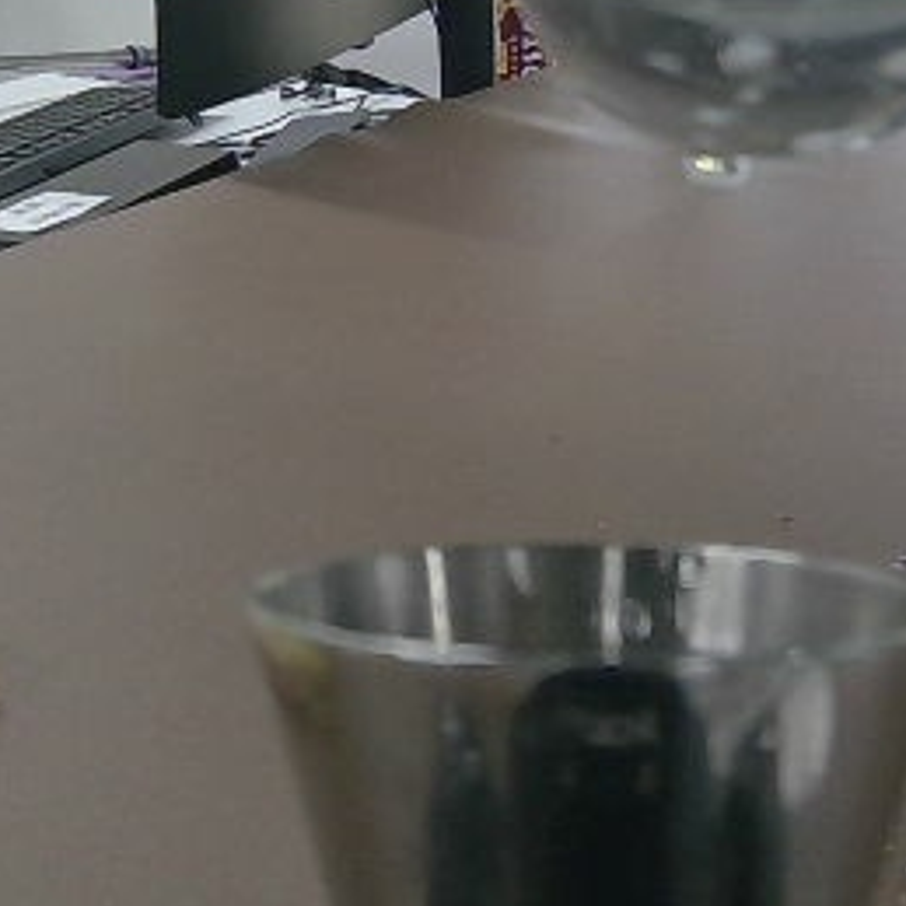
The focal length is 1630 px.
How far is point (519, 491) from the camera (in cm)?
55.2
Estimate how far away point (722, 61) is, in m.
0.095
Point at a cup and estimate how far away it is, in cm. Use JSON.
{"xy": [606, 771], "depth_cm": 10.9}
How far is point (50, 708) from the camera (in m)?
0.435
